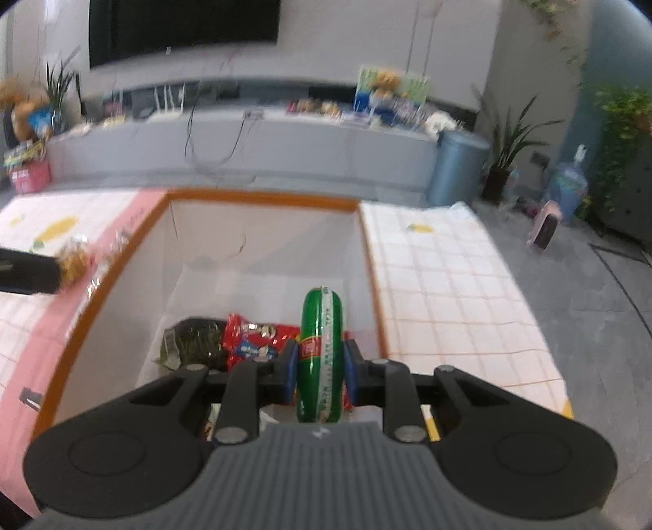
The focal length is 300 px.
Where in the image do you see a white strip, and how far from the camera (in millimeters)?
(326, 355), 124 millimeters

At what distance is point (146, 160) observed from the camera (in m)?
1.434

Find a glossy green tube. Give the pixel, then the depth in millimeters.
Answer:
(322, 326), 134 millimeters

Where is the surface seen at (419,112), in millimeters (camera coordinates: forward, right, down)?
(1420, 516, -882)

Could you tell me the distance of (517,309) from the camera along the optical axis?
0.377m

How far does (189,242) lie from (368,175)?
1346 millimetres

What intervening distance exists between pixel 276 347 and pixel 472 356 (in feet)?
0.721

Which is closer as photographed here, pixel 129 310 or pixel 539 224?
pixel 129 310

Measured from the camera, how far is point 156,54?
1.163 m

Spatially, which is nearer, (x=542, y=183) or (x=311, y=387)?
(x=311, y=387)

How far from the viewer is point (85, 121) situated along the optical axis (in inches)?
55.73

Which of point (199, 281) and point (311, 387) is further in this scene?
point (199, 281)

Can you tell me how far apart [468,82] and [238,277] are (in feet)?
5.798

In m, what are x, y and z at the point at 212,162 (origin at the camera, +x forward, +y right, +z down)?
(1.469, -0.594, -0.608)

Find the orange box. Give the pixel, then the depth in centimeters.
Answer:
[261,198], 30.2 centimeters

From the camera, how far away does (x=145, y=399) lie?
6.9 centimetres

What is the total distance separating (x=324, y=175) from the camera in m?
1.532

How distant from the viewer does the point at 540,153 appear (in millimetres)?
1590

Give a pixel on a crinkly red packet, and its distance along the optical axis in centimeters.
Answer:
(261, 338), 26.6 centimeters

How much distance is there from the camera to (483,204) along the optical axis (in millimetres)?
1570

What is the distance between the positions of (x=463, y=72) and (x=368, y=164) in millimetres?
832
